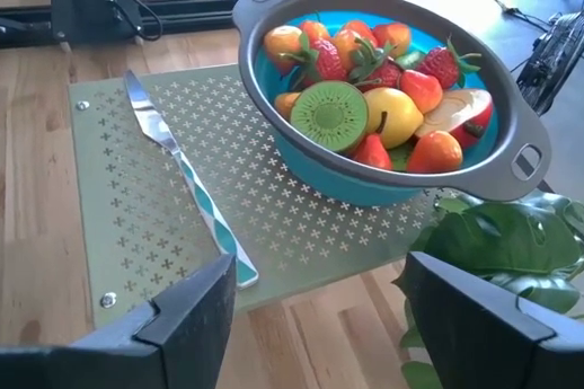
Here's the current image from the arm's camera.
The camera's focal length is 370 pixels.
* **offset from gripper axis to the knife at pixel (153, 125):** 0.123 metres left, then 0.011 metres up
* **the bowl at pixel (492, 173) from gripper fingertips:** 0.151 metres
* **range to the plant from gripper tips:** 0.161 metres
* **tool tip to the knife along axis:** 0.201 metres
